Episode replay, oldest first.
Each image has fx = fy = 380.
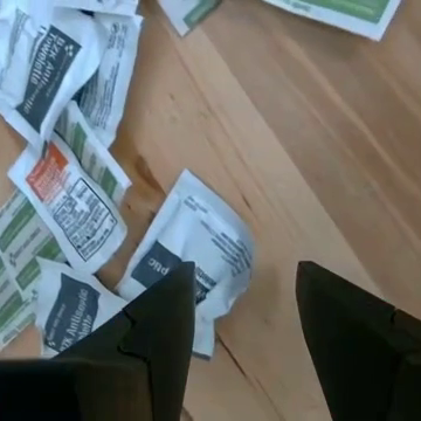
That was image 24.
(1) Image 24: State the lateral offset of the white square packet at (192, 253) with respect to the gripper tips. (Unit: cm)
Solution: Left by 1.8 centimeters
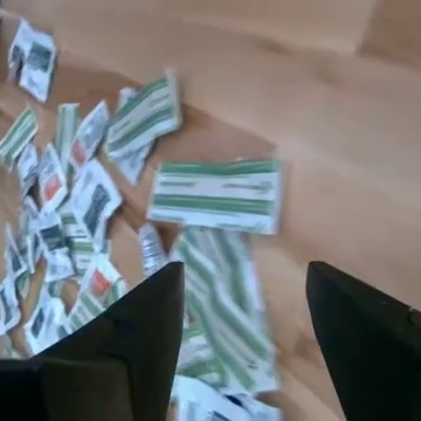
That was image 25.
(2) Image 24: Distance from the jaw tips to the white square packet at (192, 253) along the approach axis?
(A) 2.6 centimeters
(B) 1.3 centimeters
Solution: A
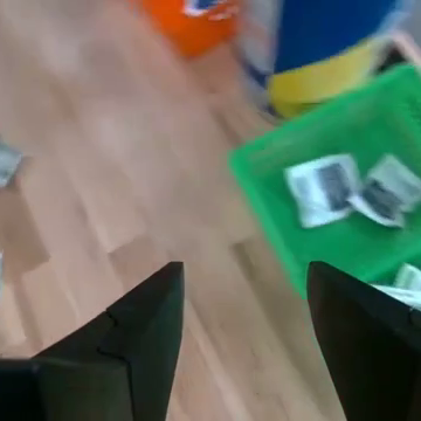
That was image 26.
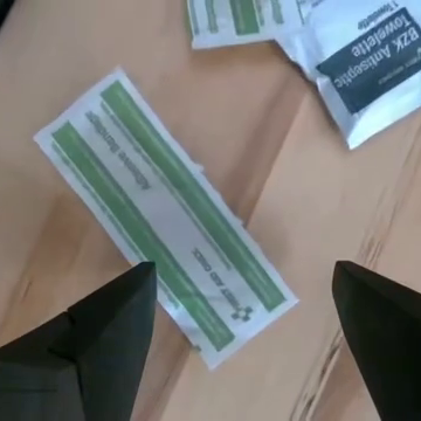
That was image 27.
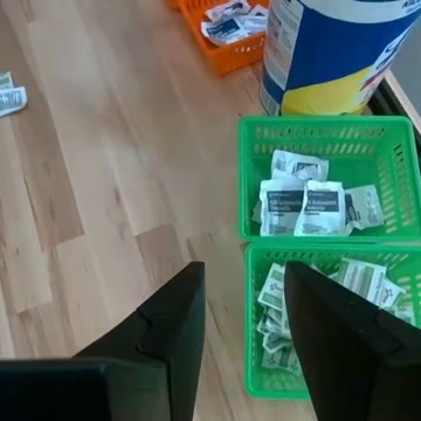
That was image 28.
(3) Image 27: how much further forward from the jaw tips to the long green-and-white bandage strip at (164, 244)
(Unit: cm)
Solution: 0.7 centimeters
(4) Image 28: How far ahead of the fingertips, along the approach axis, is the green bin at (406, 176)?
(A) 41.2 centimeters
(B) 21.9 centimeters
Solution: B
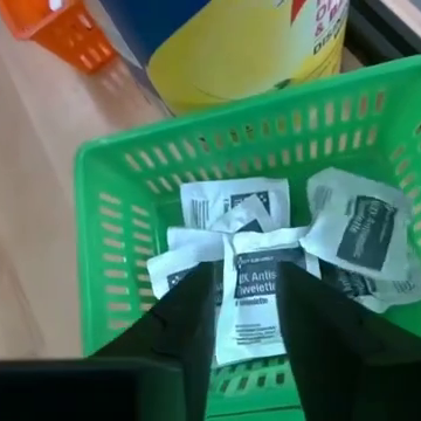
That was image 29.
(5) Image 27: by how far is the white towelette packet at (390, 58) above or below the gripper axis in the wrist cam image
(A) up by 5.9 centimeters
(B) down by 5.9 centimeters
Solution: A
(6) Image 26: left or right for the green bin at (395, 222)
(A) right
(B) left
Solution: A
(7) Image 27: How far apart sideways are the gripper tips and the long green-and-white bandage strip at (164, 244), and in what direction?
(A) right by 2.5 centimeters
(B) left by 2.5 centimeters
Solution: B
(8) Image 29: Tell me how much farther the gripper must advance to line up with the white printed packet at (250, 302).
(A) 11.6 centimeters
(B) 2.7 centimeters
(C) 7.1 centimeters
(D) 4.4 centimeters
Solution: D
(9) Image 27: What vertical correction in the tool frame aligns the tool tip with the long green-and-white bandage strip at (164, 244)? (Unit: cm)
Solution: Up by 0.6 centimeters
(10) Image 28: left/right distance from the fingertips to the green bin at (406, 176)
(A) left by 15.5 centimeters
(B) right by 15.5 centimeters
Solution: B
